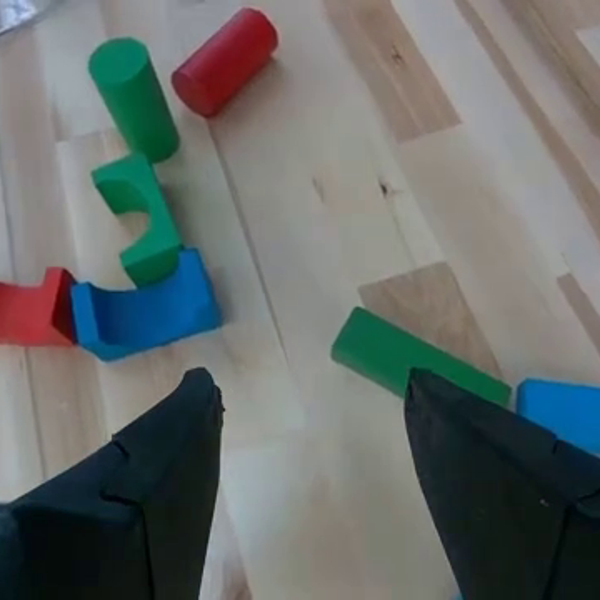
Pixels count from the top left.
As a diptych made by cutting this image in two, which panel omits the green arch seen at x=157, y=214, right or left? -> right
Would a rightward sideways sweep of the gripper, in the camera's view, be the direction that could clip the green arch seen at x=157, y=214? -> no
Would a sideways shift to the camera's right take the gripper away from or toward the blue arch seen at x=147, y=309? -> away from
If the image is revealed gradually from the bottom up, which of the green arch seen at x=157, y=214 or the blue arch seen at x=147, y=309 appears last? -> the green arch
